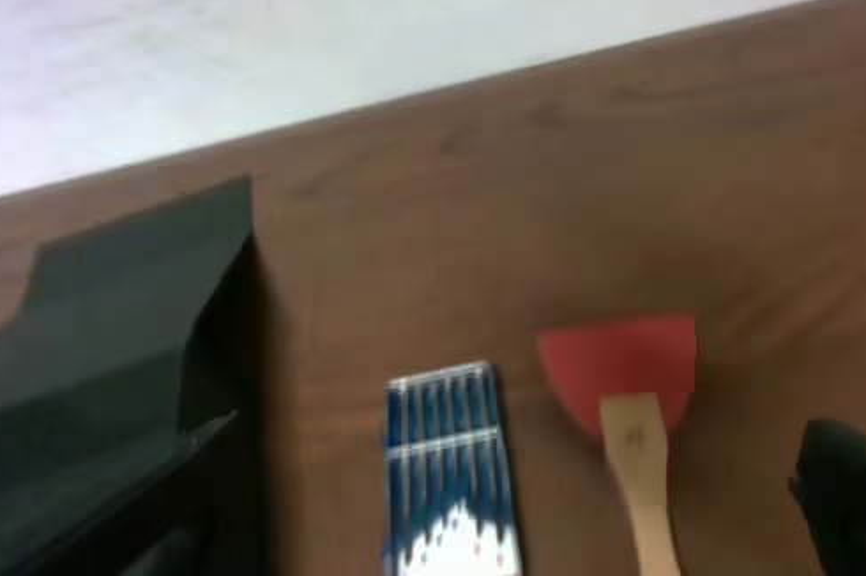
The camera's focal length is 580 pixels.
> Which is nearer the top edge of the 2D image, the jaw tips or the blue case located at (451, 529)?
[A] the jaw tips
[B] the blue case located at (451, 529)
[A]
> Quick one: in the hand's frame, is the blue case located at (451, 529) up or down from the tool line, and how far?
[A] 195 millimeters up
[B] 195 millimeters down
[B]
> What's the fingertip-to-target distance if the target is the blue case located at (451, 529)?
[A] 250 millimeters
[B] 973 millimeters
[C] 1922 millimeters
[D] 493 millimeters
[A]
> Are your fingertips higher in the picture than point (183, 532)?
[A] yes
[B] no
[A]
